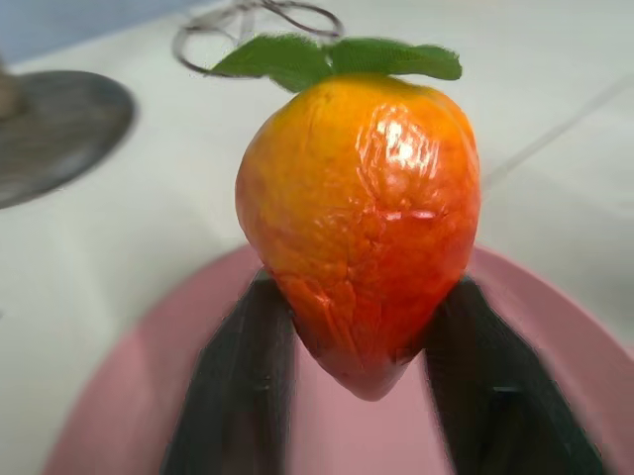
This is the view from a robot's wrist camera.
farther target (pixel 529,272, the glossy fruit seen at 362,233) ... pixel 529,272
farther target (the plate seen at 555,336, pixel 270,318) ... plate seen at 555,336
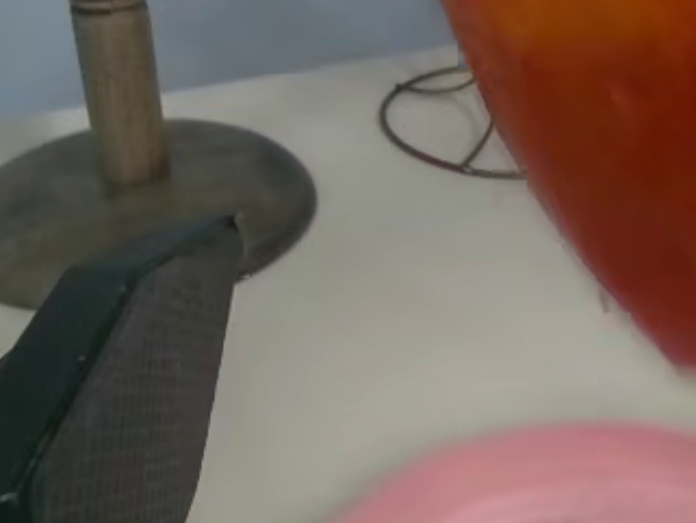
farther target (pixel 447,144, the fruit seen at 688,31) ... pixel 447,144
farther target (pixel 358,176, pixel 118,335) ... pixel 358,176
